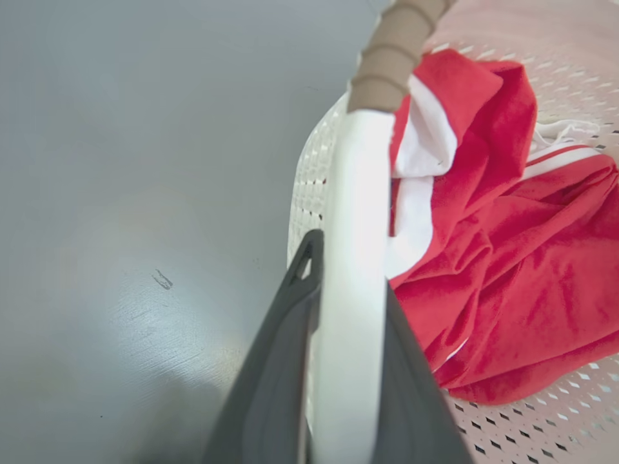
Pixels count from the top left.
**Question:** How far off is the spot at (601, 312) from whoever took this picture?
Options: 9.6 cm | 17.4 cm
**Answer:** 17.4 cm

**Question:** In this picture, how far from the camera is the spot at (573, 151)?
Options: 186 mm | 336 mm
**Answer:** 186 mm

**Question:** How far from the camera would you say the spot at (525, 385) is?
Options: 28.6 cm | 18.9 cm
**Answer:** 18.9 cm

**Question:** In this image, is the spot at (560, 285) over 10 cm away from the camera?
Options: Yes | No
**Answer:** Yes

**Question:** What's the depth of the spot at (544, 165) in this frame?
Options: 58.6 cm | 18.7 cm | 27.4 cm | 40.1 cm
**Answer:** 18.7 cm

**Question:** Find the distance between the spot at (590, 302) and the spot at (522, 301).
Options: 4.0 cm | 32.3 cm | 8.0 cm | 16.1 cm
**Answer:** 4.0 cm

